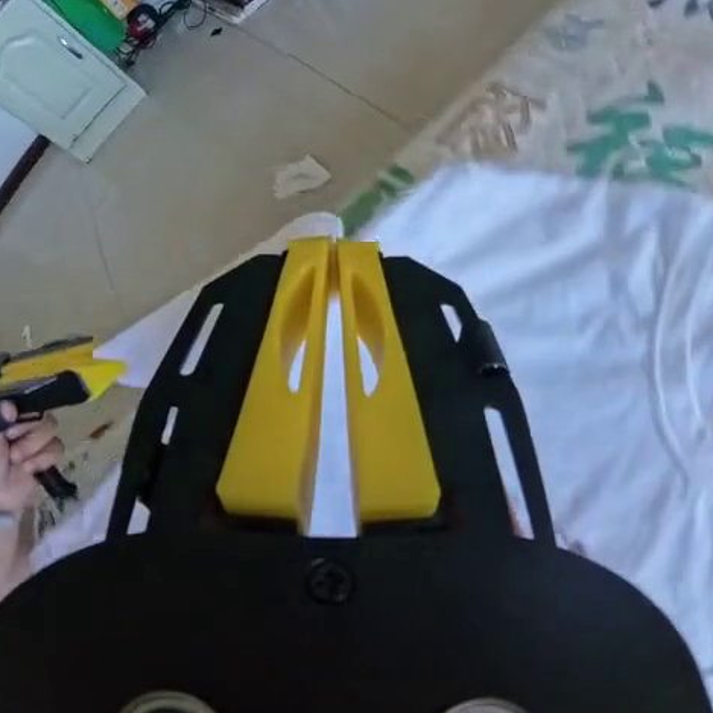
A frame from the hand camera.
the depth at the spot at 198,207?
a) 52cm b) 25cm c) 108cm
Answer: c
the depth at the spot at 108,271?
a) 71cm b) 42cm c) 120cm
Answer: c
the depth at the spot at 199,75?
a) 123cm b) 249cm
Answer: a
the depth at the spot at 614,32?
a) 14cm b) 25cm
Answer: b
